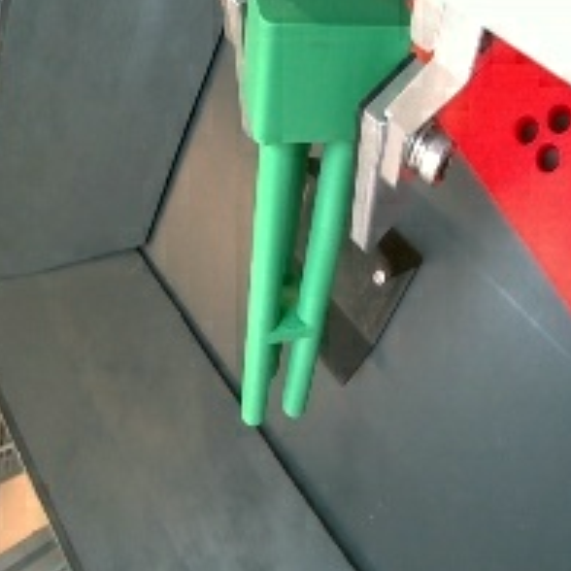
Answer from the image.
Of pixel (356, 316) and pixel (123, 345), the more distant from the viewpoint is pixel (123, 345).
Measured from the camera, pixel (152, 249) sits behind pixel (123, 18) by 11 centimeters.
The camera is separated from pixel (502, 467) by 37 centimeters.
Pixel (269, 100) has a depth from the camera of 11 centimeters.
